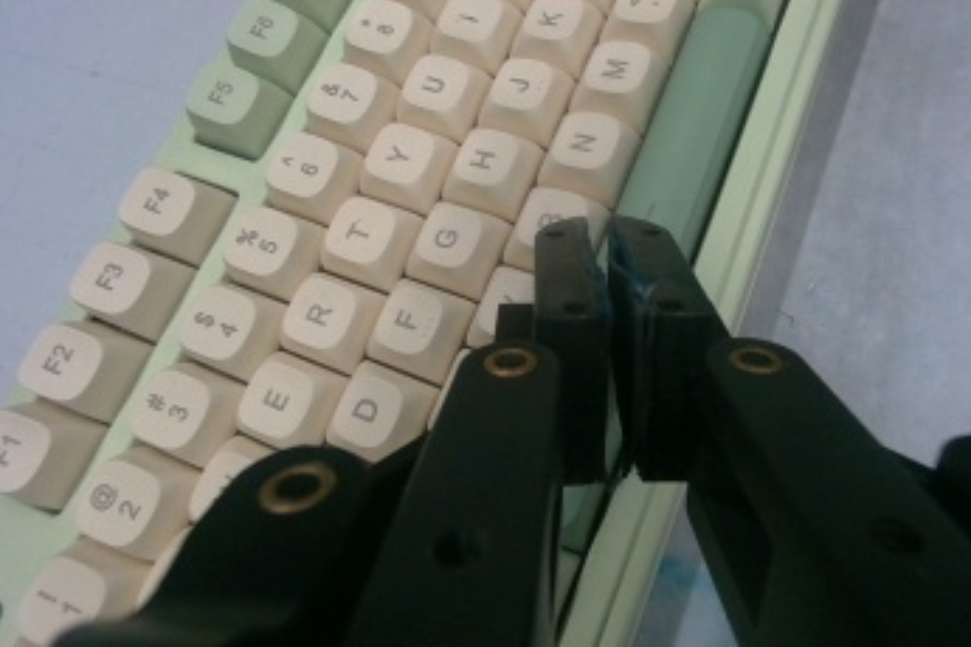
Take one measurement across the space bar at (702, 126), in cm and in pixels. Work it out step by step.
Physical size: about 1.8 cm
Endpoints: (657, 109), (736, 139)
Size in pixels = sqrt((736 - 657)^2 + (139 - 109)^2) = 85 px
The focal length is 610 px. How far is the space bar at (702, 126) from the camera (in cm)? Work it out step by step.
Distance from the camera = focal length * physical size / size in pixels = 610 * 1.8 / 85 = 12.9 cm
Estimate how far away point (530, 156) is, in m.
0.130
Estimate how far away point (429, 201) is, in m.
0.132
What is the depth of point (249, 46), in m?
0.141
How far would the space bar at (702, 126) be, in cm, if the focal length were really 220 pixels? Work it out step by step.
Distance from the camera = focal length * physical size / size in pixels = 220 * 1.8 / 85 = 4.7 cm
